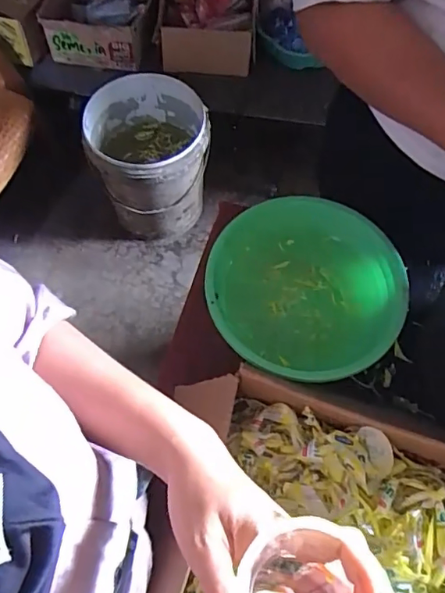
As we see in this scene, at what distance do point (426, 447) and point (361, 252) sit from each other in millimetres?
243

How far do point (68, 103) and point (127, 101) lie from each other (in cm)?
22.6

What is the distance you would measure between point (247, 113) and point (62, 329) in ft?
3.740

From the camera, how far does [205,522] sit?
0.865ft

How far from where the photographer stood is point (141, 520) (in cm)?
44.5

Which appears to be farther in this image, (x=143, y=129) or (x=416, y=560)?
(x=143, y=129)

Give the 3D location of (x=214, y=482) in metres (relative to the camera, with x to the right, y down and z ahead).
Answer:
(-0.005, 0.102, 0.281)

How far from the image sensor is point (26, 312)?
0.364 metres

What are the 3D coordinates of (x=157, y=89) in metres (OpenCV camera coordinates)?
(-0.168, -0.534, 1.274)

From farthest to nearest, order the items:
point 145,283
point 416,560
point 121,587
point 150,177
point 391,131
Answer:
point 145,283 → point 150,177 → point 391,131 → point 416,560 → point 121,587

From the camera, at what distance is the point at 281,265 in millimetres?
659

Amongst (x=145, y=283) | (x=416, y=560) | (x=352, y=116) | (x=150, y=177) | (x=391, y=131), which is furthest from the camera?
(x=145, y=283)

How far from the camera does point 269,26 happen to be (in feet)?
4.181

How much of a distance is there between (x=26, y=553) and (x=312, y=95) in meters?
1.321

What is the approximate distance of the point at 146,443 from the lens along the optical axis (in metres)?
0.320

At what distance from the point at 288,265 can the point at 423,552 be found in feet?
1.136

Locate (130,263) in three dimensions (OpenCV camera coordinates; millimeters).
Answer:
(-265, -95, 1444)

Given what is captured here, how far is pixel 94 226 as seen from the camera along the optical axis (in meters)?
1.581

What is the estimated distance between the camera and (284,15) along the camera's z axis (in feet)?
4.014

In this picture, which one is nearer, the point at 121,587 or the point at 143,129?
the point at 121,587

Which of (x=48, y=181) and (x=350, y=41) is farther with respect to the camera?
(x=48, y=181)

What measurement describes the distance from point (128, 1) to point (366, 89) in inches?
40.56

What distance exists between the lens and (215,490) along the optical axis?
27.6 cm
